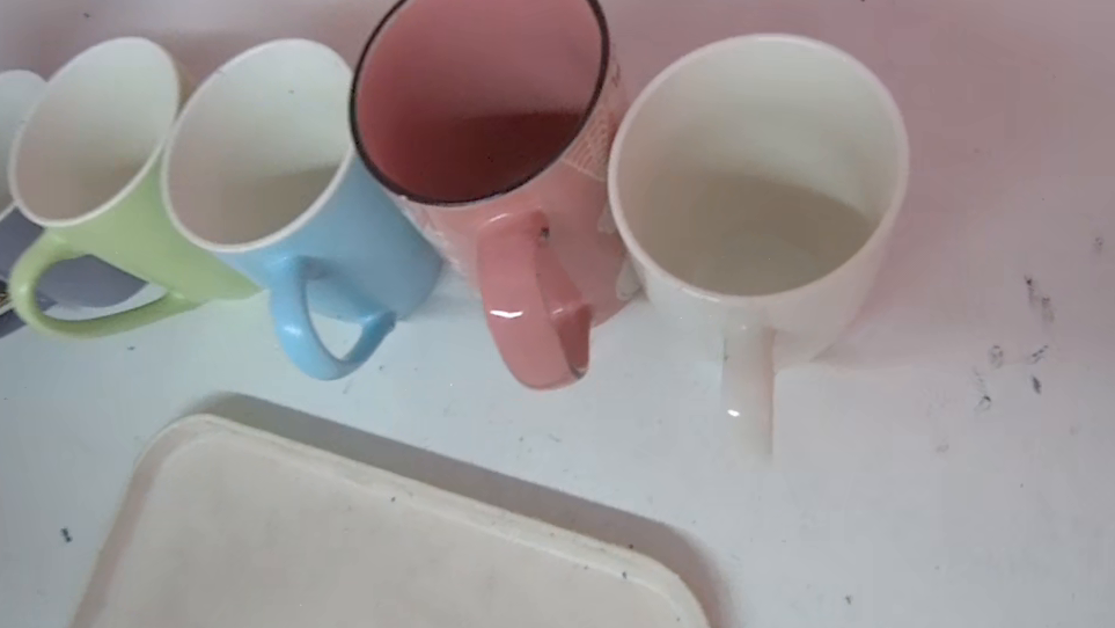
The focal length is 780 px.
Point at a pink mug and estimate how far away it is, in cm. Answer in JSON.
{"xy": [485, 90], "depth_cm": 29.0}
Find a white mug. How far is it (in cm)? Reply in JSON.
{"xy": [756, 302], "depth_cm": 20.6}
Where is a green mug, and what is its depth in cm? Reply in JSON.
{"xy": [100, 124], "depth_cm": 34.0}
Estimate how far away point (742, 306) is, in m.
0.208
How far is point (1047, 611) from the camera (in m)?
0.247
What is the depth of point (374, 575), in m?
0.317
